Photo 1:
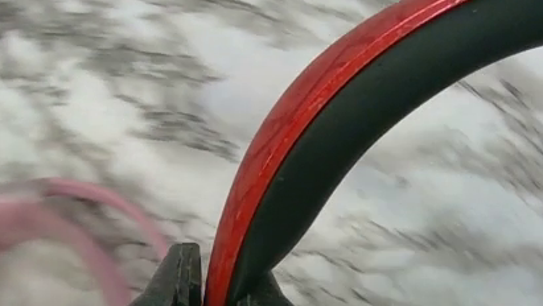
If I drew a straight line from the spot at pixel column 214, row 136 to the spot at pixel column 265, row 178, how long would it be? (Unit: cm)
26.7
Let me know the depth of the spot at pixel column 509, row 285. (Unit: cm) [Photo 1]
33.8
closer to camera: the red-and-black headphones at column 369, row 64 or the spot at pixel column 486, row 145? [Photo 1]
red-and-black headphones at column 369, row 64
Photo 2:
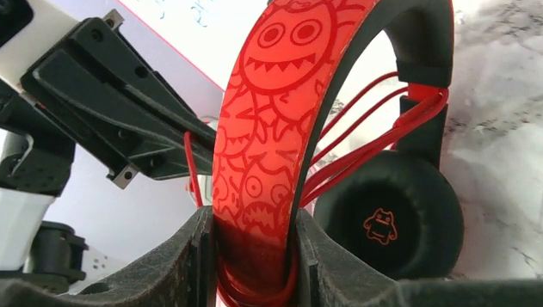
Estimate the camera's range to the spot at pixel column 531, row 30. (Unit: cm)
18.8
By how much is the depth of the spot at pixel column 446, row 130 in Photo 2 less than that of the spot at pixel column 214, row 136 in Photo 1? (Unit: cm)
13.2
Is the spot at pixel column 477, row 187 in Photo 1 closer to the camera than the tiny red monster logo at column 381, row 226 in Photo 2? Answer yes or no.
no
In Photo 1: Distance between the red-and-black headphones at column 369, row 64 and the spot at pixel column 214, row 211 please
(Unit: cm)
26.4
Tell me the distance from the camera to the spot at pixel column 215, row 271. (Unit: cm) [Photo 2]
12.9
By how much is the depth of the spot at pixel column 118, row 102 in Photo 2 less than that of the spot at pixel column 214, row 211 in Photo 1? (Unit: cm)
13.3
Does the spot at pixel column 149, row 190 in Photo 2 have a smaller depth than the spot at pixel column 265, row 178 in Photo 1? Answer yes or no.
no
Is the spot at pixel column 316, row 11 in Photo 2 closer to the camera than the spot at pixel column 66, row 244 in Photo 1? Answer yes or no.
yes
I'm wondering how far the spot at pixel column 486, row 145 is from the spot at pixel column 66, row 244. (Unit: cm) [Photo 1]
26.9
